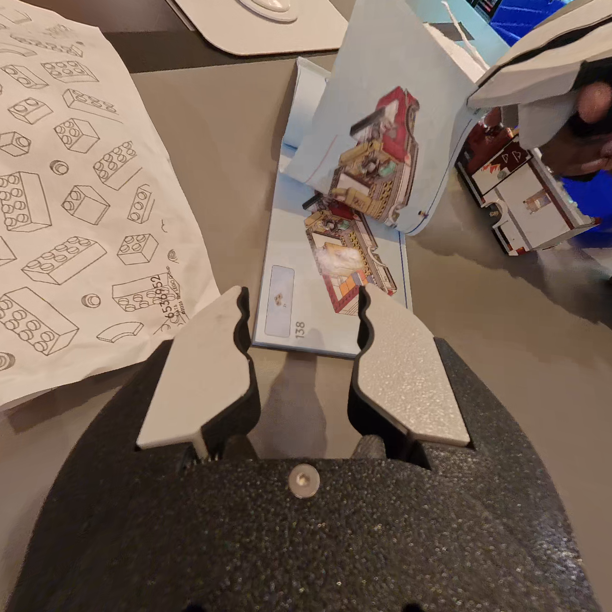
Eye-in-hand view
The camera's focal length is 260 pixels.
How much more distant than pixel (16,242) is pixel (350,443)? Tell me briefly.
Looks like 2.1 inches.
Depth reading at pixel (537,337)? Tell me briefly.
Looks like 10.4 inches.
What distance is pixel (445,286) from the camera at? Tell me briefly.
Around 9.7 inches.
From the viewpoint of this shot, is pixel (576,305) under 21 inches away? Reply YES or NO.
YES
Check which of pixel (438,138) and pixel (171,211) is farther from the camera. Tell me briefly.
That's pixel (438,138).
